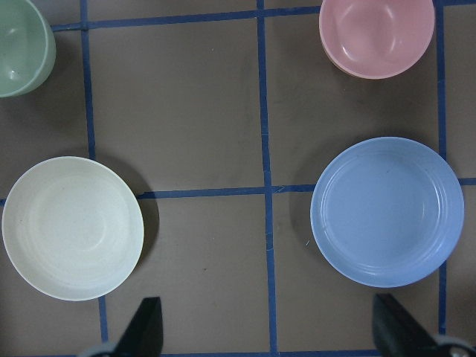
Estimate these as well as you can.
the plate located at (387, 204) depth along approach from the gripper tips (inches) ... 12
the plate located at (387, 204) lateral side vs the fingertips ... right
